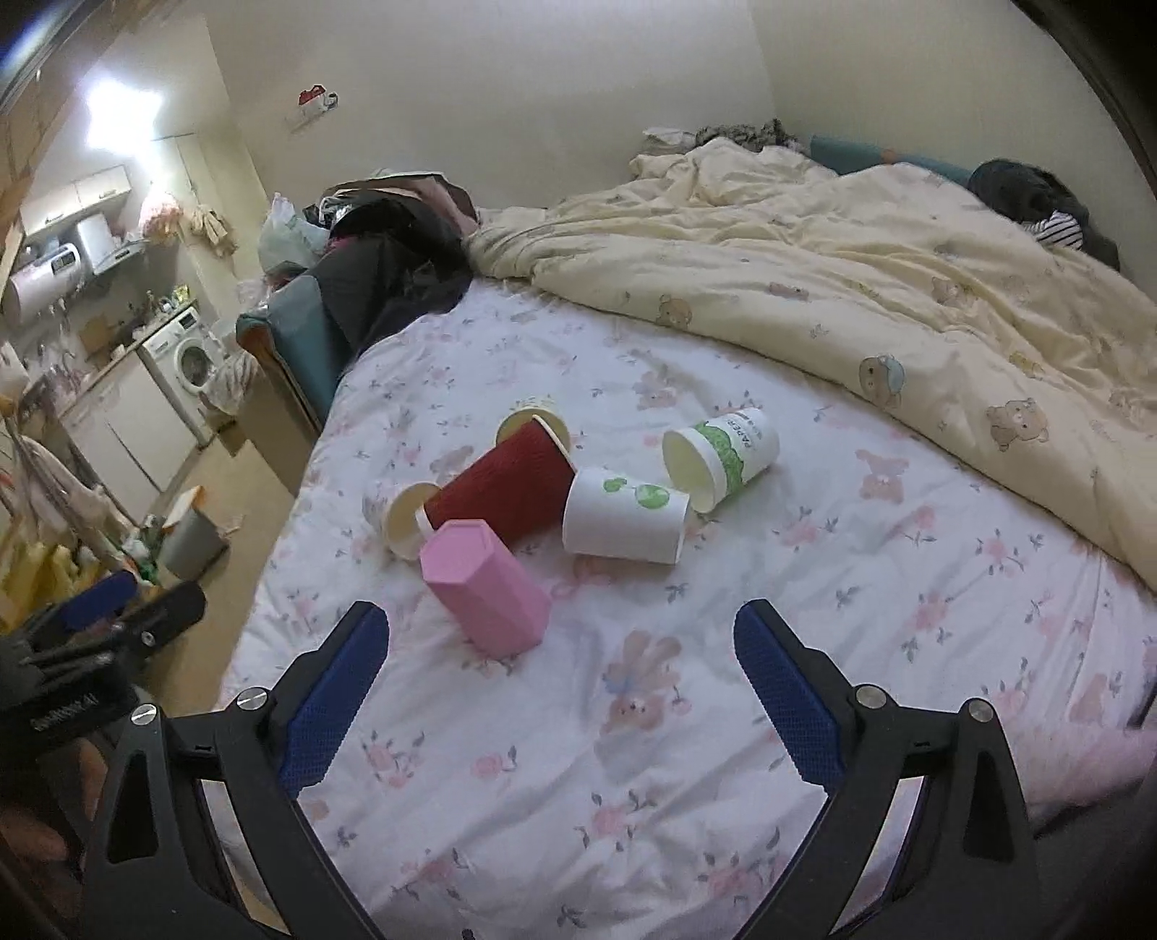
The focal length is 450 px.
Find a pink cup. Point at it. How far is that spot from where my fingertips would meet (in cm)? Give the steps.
Where the fingertips would meet: at (564, 604), depth ≈ 12.9 cm
Pink cup: at (471, 573), depth ≈ 25.0 cm
Ahead = object depth - fingertip depth = 25.0 - 12.9 = 12.1 cm
Right of the fingertips ≈ -5.2 cm
Down from the fingertips ≈ 1.6 cm
Straight-line distance = √(ahead² + right² + down²) = √(12.1² + (-5.2)² + 1.6²) = 13.3 cm
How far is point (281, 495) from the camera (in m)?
1.42
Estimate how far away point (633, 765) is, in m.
0.22
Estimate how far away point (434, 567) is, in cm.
25.9
